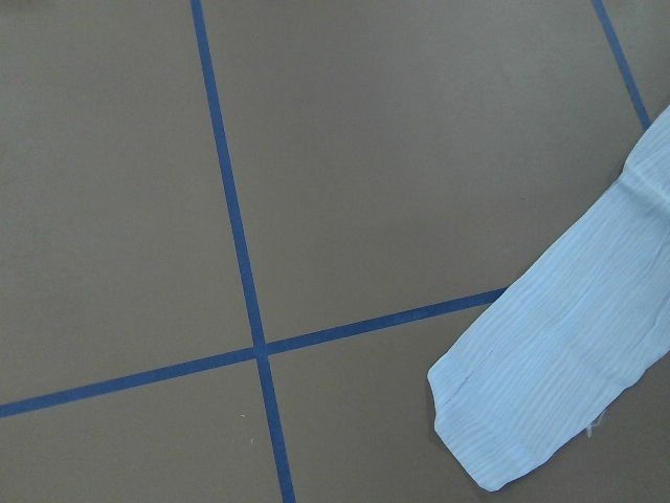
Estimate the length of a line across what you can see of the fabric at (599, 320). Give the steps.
Physical size: about 12.8 cm
Opposite edges: (536, 262), (649, 366)
Apparent size = sqrt((649 - 536)^2 + (366 - 262)^2) = 154 px
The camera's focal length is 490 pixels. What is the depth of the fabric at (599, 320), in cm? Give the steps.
Depth = focal length * physical size / apparent size = 490 * 12.8 / 154 = 40.7 cm
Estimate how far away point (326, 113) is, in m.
0.455
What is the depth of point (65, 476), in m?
0.377
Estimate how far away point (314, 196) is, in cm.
43.6
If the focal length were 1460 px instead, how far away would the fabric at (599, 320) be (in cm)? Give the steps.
Depth = focal length * physical size / apparent size = 1460 * 12.8 / 154 = 121.4 cm
